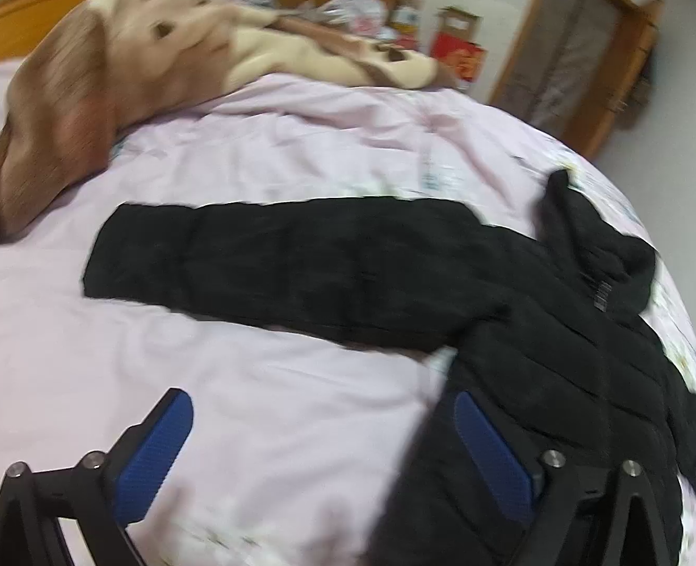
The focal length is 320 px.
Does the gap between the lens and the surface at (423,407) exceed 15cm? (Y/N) Y
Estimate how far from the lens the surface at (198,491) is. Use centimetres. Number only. 16.6
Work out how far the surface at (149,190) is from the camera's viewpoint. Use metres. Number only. 0.350
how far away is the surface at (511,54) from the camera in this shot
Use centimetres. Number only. 188.1
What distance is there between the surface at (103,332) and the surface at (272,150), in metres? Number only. 0.345
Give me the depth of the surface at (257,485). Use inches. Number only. 7.2
